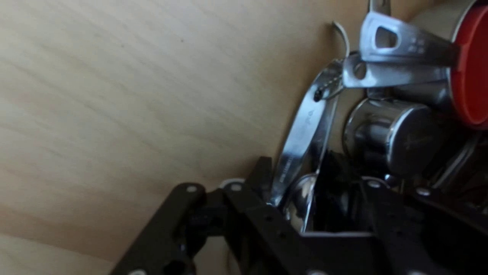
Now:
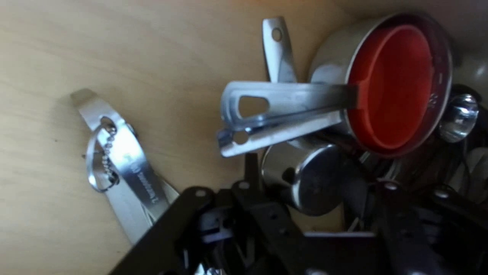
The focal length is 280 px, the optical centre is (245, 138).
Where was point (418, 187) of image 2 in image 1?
[467, 188]
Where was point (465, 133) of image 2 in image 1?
out of view
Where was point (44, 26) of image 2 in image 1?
out of view
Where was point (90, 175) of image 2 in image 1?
moved
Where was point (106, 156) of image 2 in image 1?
moved
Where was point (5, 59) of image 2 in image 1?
out of view
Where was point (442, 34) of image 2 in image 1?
out of view
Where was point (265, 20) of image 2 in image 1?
out of view
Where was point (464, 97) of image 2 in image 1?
out of view
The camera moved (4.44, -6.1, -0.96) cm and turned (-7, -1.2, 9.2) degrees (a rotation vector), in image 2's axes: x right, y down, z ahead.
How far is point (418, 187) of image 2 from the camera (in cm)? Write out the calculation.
Same point in image 1: (467, 188)
Lens distortion: small
Without the rotation = (467, 188) rotated by (7, 1.2, -9.2) degrees = (478, 117)
Disparity in y = 117 - 187 = -70 px
Pixels from centre = 117 - 138 = -21 px
Depth = (focal length * move down - pixels from centre * move ahead) / disparity = (280 * (-6.1) - (-21) * (-0.96)) / (-70) = (-1708 - 20.16) / (-70) = -1728.16 / (-70) = 24.7 cm
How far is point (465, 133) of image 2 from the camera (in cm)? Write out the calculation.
Same point in image 1: out of view, so can't triangulate
Depth by eye ≈ 23.8 cm
